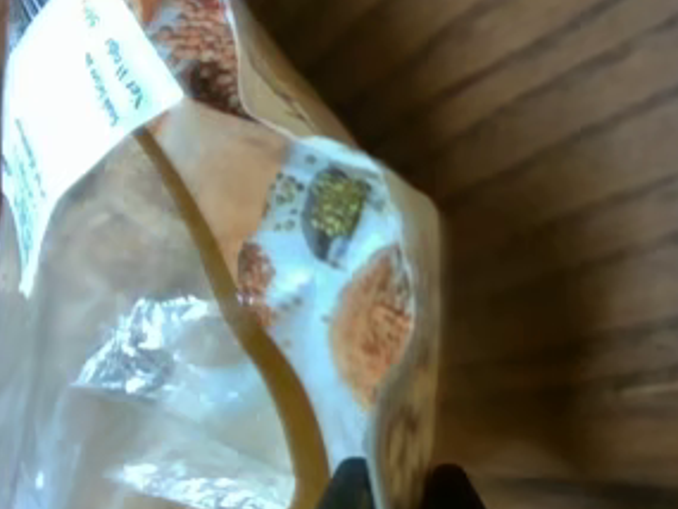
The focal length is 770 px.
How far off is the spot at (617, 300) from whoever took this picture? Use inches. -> 3.8 in
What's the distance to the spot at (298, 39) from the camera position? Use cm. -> 13.4 cm
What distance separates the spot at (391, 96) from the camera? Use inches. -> 4.7 in
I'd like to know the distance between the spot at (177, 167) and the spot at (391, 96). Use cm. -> 3.5 cm
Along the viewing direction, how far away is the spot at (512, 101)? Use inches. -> 4.1 in
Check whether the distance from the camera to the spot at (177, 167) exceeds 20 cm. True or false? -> false
